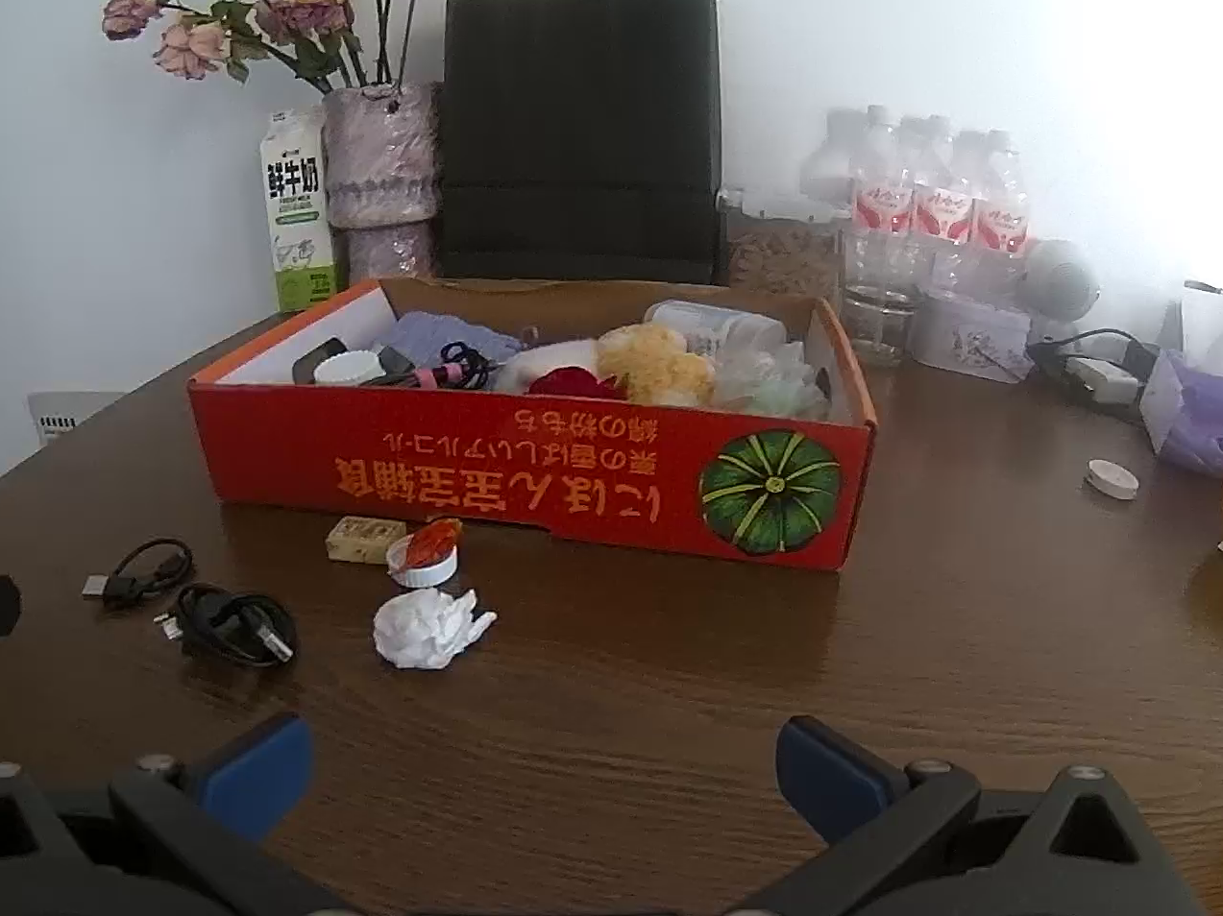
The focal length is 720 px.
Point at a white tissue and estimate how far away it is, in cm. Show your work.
Location: (425, 627)
Opposite edges: (373, 625), (485, 631)
Apparent span = sqrt((485 - 373)^2 + (631 - 625)^2) = 112 px
Physical span: about 4.2 cm
Depth = focal length * physical span / apparent span = 720 * 4.2 / 112 = 27.0 cm
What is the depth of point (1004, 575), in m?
0.291
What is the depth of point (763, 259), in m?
0.568
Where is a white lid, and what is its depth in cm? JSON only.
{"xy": [360, 367], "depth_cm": 37.9}
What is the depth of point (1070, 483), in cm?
36.7
